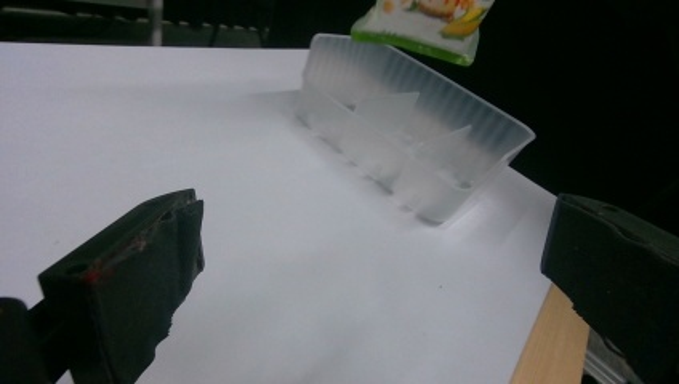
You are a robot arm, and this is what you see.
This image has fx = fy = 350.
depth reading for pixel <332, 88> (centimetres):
42.7
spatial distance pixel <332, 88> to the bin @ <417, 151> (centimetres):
15.9
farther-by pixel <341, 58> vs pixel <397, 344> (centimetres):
19.4
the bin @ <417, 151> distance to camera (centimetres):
32.3
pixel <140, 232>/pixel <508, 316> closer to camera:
pixel <140, 232>
